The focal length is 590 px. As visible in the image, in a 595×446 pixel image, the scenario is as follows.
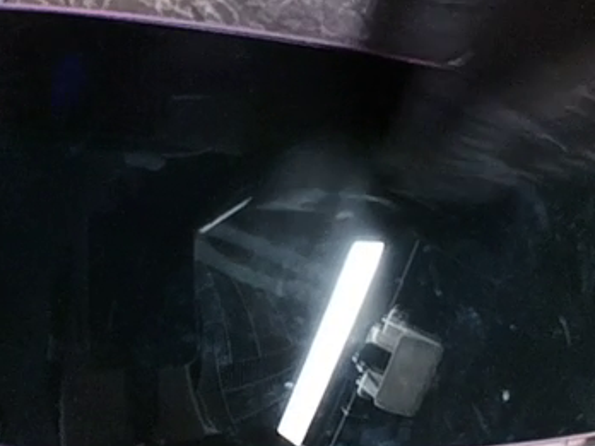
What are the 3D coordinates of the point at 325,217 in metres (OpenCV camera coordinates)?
(0.005, -0.001, 0.104)

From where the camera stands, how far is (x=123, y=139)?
97mm

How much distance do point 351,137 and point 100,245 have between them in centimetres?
4.9

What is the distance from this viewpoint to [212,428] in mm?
92

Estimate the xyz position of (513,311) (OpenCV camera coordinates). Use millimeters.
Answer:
(42, 17, 108)

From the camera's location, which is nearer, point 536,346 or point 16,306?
point 16,306

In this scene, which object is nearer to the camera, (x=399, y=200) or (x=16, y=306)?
(x=16, y=306)

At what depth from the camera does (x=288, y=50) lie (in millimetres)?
101

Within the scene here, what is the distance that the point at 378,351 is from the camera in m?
0.101

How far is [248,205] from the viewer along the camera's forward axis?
101mm

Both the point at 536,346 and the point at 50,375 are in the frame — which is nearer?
the point at 50,375

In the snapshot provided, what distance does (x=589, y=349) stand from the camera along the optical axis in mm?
110

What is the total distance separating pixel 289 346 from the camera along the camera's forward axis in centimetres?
9.8

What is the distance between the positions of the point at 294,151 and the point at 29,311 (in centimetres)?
5.3

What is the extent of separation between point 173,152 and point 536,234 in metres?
0.073

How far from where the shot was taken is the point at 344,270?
10.3 cm

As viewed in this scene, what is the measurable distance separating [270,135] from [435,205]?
3.4 centimetres

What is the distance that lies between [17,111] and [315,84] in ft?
0.173

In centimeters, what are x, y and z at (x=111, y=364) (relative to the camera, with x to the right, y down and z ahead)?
(-3.0, 2.3, 9.0)

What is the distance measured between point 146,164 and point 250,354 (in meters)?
0.036

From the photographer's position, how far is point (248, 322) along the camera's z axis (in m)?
0.097
